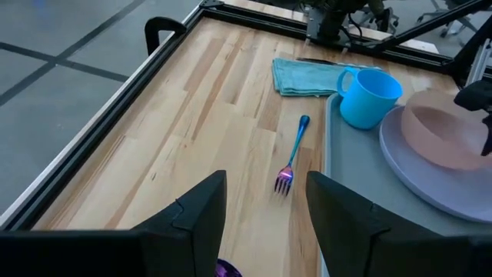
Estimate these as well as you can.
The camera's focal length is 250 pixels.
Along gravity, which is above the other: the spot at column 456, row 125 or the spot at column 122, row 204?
the spot at column 456, row 125
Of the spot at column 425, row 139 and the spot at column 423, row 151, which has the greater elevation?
the spot at column 425, row 139
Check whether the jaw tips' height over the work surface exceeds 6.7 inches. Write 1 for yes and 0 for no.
1
